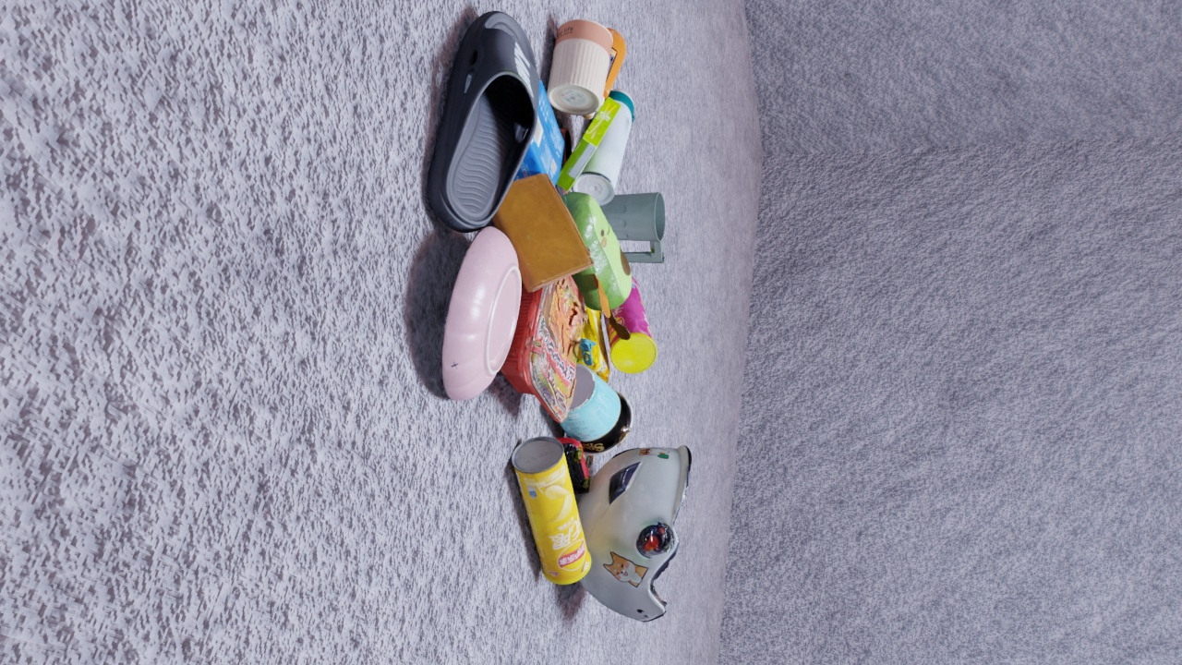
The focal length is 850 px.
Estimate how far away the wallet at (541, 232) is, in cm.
101.3
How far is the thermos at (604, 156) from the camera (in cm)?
136.4
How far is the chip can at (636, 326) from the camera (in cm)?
135.9
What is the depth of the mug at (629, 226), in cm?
145.4
